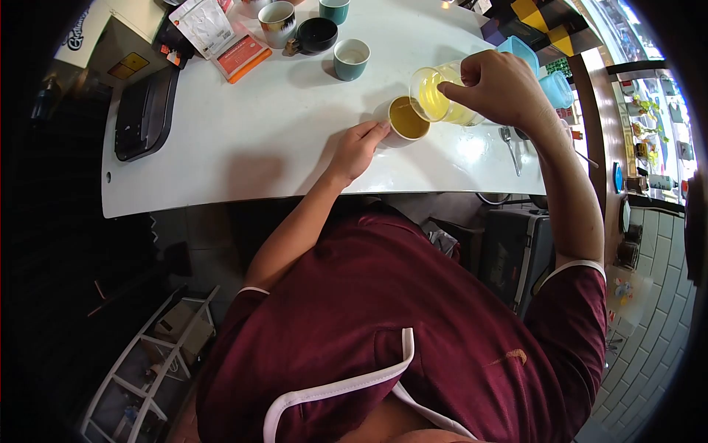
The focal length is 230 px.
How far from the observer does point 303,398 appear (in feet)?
0.38

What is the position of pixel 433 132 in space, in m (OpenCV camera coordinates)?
(0.166, -0.207, 0.442)

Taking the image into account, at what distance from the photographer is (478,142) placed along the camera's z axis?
46.5cm

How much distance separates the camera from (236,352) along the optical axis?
0.18 meters

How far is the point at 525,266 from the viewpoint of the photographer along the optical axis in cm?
73.7

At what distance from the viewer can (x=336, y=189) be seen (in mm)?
340

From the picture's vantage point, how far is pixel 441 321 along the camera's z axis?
18.8 centimetres

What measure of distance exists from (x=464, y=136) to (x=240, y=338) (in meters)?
0.56

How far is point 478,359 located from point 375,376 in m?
0.09

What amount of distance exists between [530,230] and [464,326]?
2.602 ft

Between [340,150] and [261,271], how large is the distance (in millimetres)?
222

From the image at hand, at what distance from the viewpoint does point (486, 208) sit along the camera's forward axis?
4.954ft

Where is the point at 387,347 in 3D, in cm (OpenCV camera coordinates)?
(2.4, 9.5, 16.2)

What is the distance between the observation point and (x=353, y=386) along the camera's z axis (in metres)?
0.13

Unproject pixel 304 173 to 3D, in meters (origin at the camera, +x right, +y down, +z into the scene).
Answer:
(-0.104, -0.108, 0.428)

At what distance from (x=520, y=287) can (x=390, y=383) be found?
919 mm

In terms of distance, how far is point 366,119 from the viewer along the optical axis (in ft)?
1.39
